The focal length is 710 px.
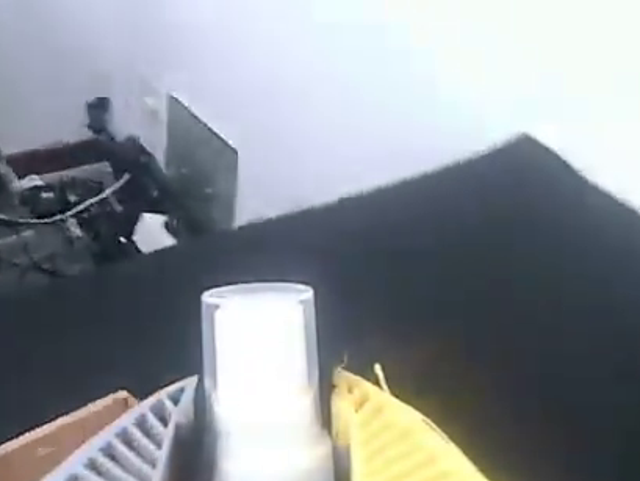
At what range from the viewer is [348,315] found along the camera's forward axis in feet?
1.754

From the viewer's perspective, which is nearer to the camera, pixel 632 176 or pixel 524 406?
pixel 524 406

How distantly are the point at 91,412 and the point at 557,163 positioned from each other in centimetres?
55.9

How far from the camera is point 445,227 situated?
64.1 centimetres

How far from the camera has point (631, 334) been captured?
553 millimetres

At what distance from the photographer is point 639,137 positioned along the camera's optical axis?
2.337ft

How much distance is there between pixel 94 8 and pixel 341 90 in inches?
31.97

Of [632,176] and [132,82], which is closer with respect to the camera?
[632,176]

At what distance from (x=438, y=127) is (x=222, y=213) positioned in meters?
0.605

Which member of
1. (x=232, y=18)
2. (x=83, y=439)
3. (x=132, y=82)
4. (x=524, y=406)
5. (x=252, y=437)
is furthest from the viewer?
(x=132, y=82)

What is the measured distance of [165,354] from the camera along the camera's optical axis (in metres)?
0.483

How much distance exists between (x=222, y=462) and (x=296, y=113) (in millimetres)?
1043

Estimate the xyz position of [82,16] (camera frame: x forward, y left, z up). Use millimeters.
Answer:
(1631, 546, 513)

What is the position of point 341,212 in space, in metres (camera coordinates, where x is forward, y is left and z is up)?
(0.642, -0.020, 0.025)

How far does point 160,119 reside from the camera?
1.474 meters

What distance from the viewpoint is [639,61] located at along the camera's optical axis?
689mm

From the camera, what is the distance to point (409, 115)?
943 millimetres

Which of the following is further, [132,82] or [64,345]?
[132,82]

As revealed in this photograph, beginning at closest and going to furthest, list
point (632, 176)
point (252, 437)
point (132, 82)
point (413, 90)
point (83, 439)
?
point (252, 437) → point (83, 439) → point (632, 176) → point (413, 90) → point (132, 82)

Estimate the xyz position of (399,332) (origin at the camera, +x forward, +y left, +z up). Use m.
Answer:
(0.524, -0.059, -0.068)

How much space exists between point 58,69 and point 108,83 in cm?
13.7

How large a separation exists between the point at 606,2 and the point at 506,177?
0.186 metres

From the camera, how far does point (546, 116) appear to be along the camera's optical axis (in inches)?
30.84
